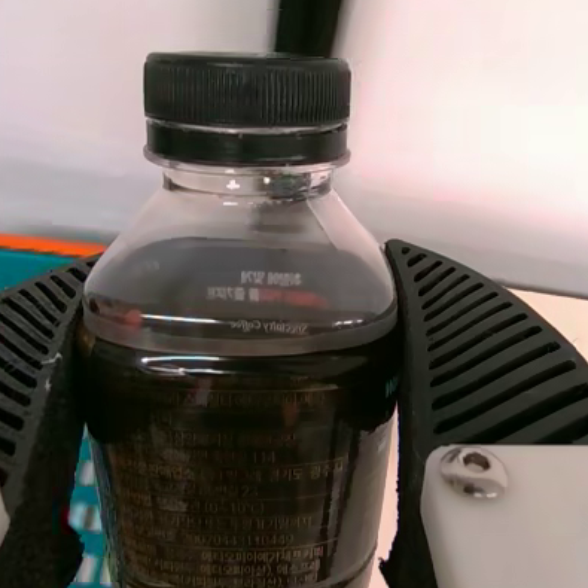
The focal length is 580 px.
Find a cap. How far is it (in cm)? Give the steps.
Pixel: (219, 109)
Opposite edges: (245, 164), (247, 54)
Size in the image = √((247 - 245)² + (164 - 54)²) = 110 px
True size ≈ 1.7 cm
Depth = focal length × true size / size in the image = 580 × 1.7 / 110 = 9.0 cm
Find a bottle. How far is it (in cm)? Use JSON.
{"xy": [238, 343], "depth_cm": 8.9}
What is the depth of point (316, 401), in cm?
9.1
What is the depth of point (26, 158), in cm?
48.7
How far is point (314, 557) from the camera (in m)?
0.102
